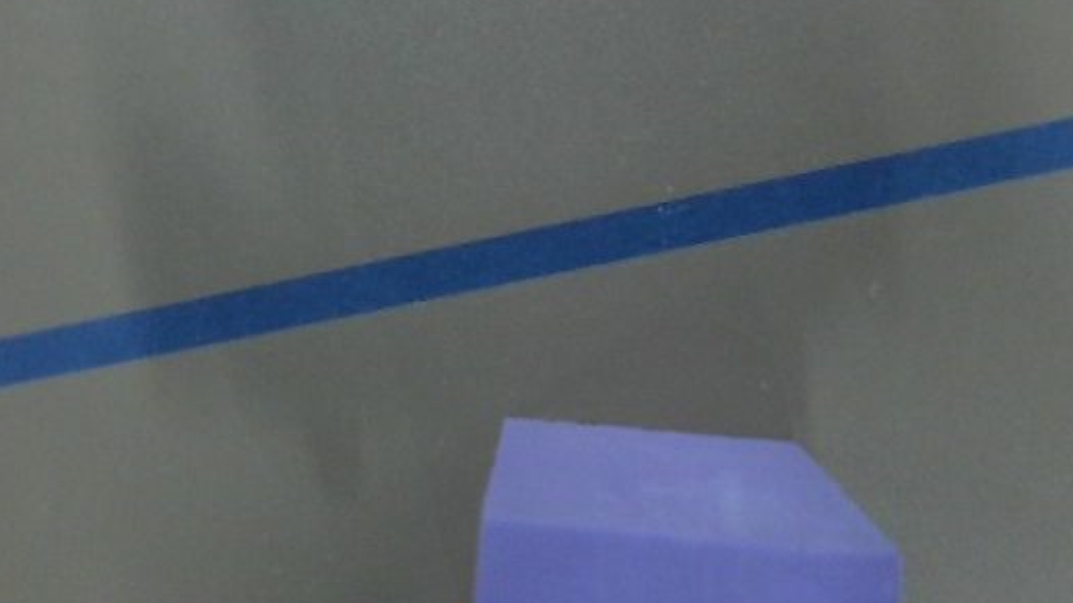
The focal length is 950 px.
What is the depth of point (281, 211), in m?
0.197
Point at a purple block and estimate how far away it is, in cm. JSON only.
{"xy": [632, 546], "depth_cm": 13.2}
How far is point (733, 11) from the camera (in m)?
0.194
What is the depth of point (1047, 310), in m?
0.193
